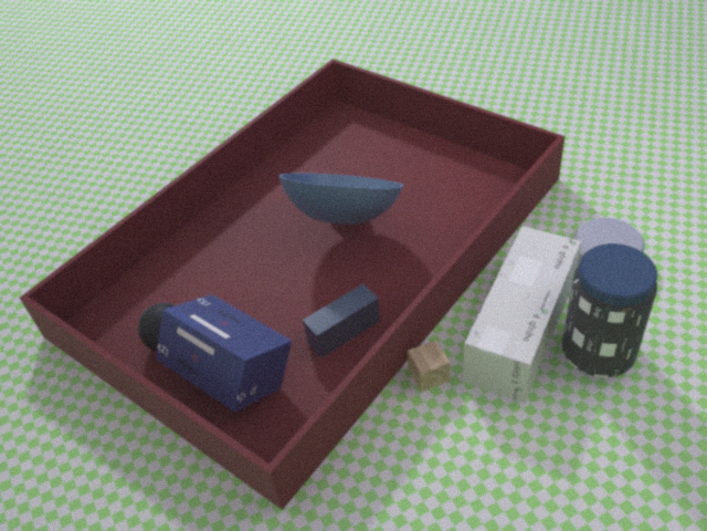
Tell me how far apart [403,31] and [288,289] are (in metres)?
0.648

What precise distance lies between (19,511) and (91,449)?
0.298 ft

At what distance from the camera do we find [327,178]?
101.0cm

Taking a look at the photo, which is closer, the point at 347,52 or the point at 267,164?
the point at 267,164

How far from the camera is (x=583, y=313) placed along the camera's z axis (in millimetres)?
769

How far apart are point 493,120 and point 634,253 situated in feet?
1.182

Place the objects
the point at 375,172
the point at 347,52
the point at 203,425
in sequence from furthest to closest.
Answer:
the point at 347,52 → the point at 375,172 → the point at 203,425

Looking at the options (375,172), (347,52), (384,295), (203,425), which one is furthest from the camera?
(347,52)

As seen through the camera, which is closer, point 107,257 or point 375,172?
point 107,257

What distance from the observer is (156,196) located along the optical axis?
3.259 feet

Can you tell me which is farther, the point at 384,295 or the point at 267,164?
the point at 267,164

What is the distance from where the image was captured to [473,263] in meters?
0.915

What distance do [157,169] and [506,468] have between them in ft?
2.295

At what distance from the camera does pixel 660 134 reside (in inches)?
43.63

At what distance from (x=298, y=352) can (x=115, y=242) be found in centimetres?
28.7

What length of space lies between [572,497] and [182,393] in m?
0.436

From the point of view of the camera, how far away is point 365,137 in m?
1.161

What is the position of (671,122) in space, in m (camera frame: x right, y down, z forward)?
(0.477, -0.215, 1.126)

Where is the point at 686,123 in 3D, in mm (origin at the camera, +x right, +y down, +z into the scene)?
(498, -212, 1121)

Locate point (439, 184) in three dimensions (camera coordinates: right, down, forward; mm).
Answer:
(122, -116, 1070)

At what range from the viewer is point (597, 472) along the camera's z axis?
0.750m

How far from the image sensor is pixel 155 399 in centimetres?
79.0

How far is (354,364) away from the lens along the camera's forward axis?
865 millimetres
